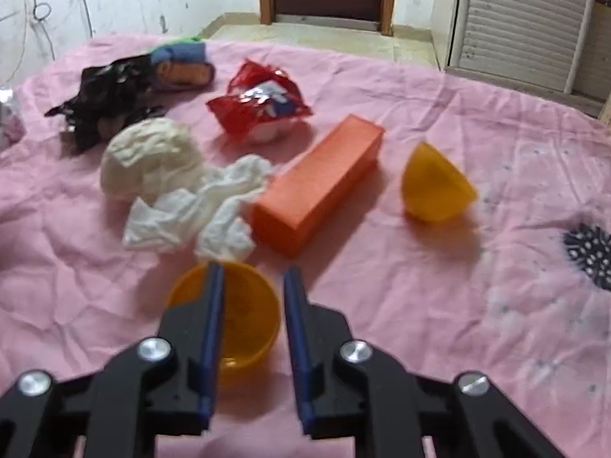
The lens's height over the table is 14.3 centimeters.
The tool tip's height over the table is 2.8 centimeters.
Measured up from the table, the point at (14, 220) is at 0.0 centimeters.
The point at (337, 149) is 2.2 centimeters above the table.
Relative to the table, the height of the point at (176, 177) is 2.3 centimeters.
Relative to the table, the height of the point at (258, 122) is 1.9 centimeters.
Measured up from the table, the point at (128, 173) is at 2.8 centimeters.
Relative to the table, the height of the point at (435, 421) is 6.2 centimeters.
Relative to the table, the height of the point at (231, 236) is 2.7 centimeters.
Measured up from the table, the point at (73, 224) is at 0.0 centimeters.
